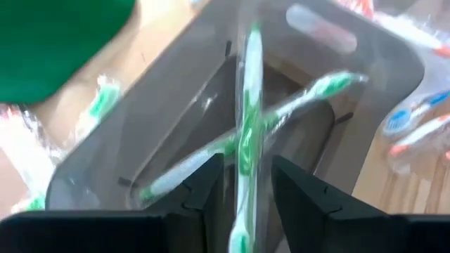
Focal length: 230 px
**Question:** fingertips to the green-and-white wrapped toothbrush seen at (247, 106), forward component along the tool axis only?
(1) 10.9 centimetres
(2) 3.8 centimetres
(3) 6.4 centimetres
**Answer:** (3)

